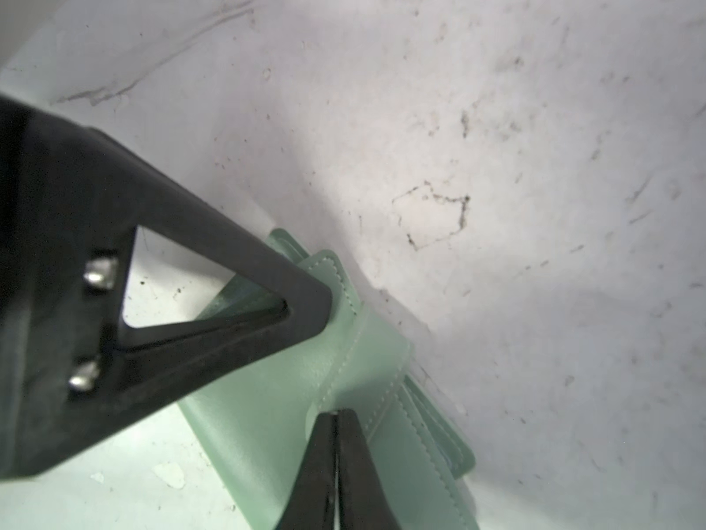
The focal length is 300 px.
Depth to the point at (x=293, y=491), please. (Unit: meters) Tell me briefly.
The depth is 0.065 m.
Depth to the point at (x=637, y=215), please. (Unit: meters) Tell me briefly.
The depth is 0.093 m.
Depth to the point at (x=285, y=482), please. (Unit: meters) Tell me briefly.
The depth is 0.104 m.
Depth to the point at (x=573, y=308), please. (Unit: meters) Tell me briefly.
The depth is 0.097 m.
